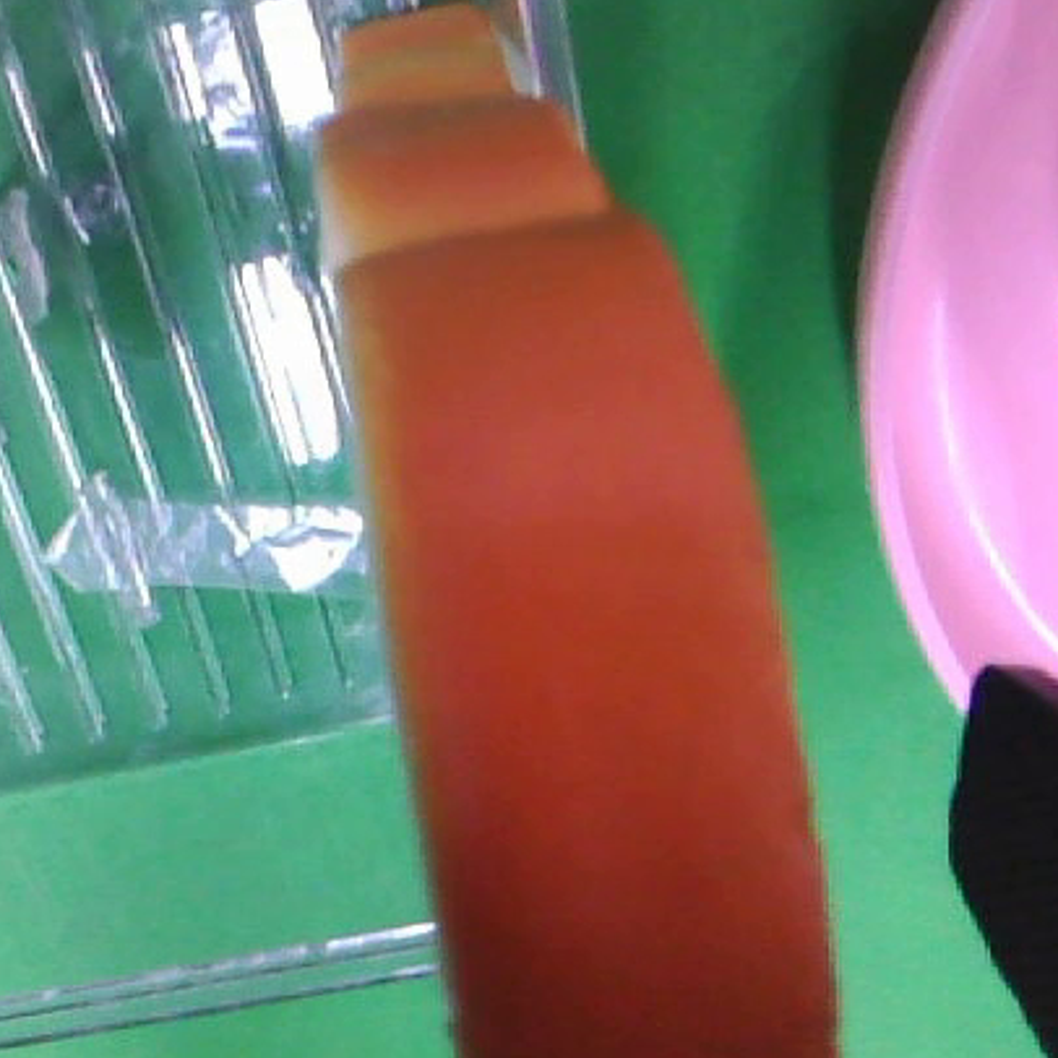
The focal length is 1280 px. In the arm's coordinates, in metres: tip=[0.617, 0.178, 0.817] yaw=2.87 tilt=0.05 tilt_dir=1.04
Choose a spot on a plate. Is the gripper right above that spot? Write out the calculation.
Plate: at (1012, 316)
Going straight down, the gripper lands at: (442, 412)
Gap right in the picture ~ 0.083 m
Gap up in the picture ~ 0.019 m
Picture right, in the arm's axes = (cos(yaw), sin(yaw)) = (cos(2.87), sin(2.87)) = (-0.963, 0.268)
Picture up, in the arm's axes = (-sin(yaw), cos(yaw)) = (-0.268, -0.963)
Move = gap right * picture right + gap up * picture up = 0.083 * (-0.963, 0.268) + 0.019 * (-0.268, -0.963) = (-0.085, 0.004) m
Goal = tip + move = (0.617, 0.178) + (-0.085, 0.004) = (0.532, 0.182) m
Distance to move = sqrt((-0.085)**2 + 0.004**2) = 0.085 m
Lined up (within 0.02 m)? 0.085 >= 0.02, so no
